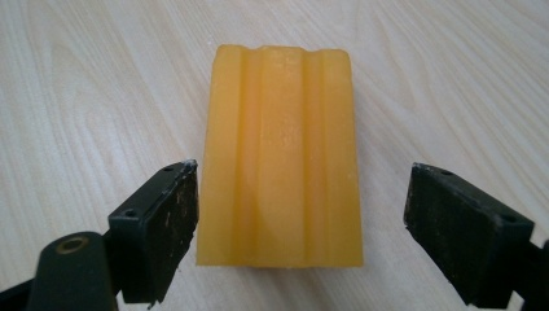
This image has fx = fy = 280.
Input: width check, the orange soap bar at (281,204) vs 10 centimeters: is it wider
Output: no
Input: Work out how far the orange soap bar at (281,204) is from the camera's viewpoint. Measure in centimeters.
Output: 13 centimeters
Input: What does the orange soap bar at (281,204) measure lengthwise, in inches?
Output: 4 inches
